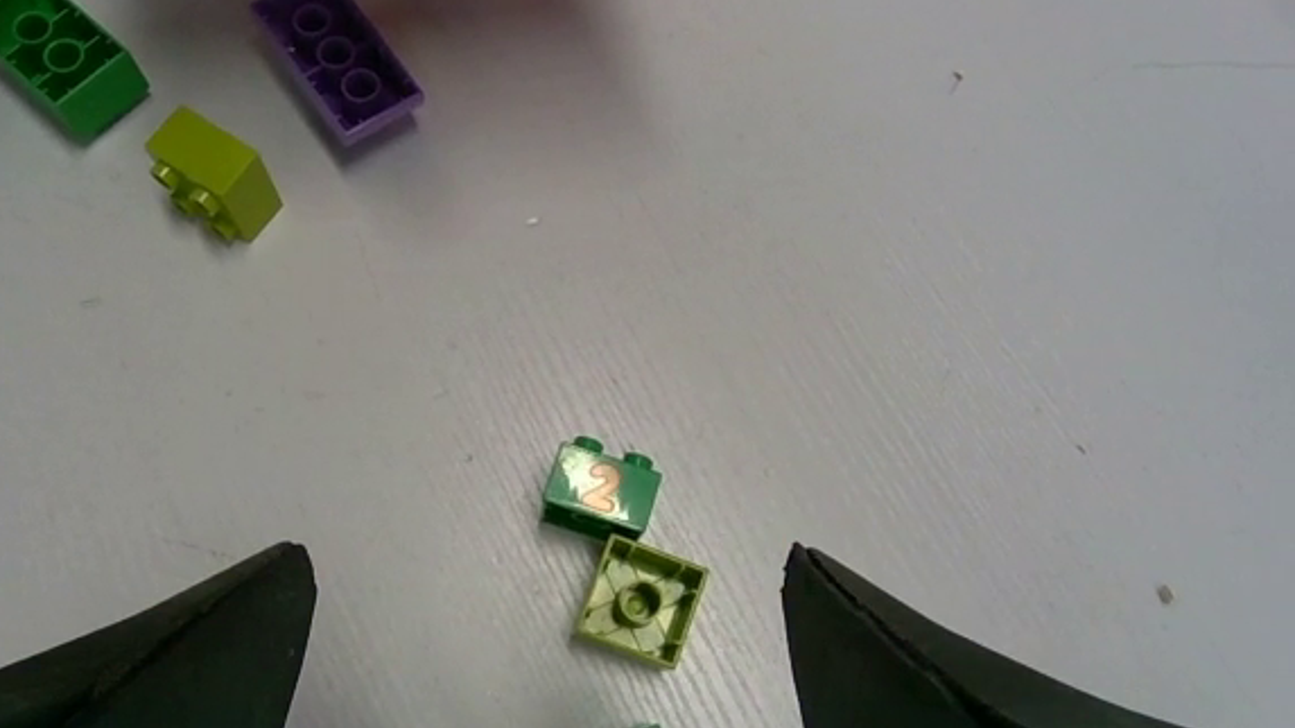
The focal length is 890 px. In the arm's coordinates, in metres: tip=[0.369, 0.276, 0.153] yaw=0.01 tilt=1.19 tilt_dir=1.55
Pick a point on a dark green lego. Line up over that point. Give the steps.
Dark green lego: at (600, 496)
Going straight down, the gripper lands at: (526, 650)
Error right in the picture ≈ 0.019 m
Error up in the picture ≈ 0.042 m
Picture right, in the arm's axes = (cos(yaw), sin(yaw)) = (cos(0.01), sin(0.01)) = (1.000, 0.010)
Picture up, in the arm's axes = (-sin(yaw), cos(yaw)) = (-0.010, 1.000)
Move = error right · picture right + error up · picture up = 0.019 · (1.000, 0.010) + 0.042 · (-0.010, 1.000) = (0.019, 0.042) m
New position = tip + move = (0.369, 0.276) + (0.019, 0.042) = (0.388, 0.318) m
Length of the move = √(0.019² + 0.042²) = 0.046 m
Lined up before the move (within 0.02 m)? 0.046 ≥ 0.02, so no
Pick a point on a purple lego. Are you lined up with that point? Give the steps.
Purple lego: at (344, 66)
Going straight down, the gripper lands at: (526, 650)
Error right in the picture ≈ -0.070 m
Error up in the picture ≈ 0.194 m
Picture right, in the arm's axes = (cos(yaw), sin(yaw)) = (cos(0.01), sin(0.01)) = (1.000, 0.010)
Picture up, in the arm's axes = (-sin(yaw), cos(yaw)) = (-0.010, 1.000)
Move = error right · picture right + error up · picture up = -0.070 · (1.000, 0.010) + 0.194 · (-0.010, 1.000) = (-0.072, 0.193) m
New position = tip + move = (0.369, 0.276) + (-0.072, 0.193) = (0.297, 0.469) m
Length of the move = √((-0.072)² + 0.193²) = 0.206 m
Lined up (within 0.02 m)? 0.206 ≥ 0.02, so no
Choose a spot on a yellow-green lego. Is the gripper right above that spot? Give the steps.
Yellow-green lego: at (213, 175)
Going straight down, the gripper lands at: (526, 650)
Error right in the picture ≈ -0.106 m
Error up in the picture ≈ 0.143 m
Picture right, in the arm's axes = (cos(yaw), sin(yaw)) = (cos(0.01), sin(0.01)) = (1.000, 0.010)
Picture up, in the arm's axes = (-sin(yaw), cos(yaw)) = (-0.010, 1.000)
Move = error right · picture right + error up · picture up = -0.106 · (1.000, 0.010) + 0.143 · (-0.010, 1.000) = (-0.107, 0.142) m
New position = tip + move = (0.369, 0.276) + (-0.107, 0.142) = (0.262, 0.418) m
Length of the move = √((-0.107)² + 0.142²) = 0.178 m
Lined up (within 0.02 m)? 0.178 ≥ 0.02, so no
